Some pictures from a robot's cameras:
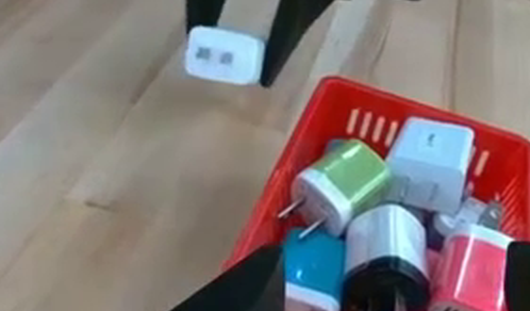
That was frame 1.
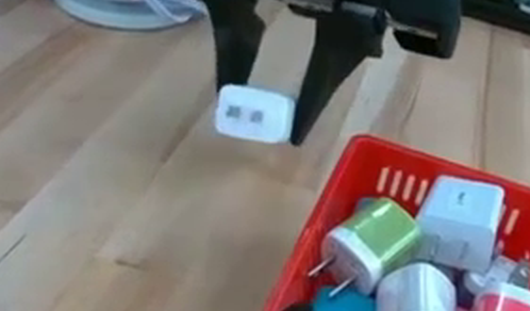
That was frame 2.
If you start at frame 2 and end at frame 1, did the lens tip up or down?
down

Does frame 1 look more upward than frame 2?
no

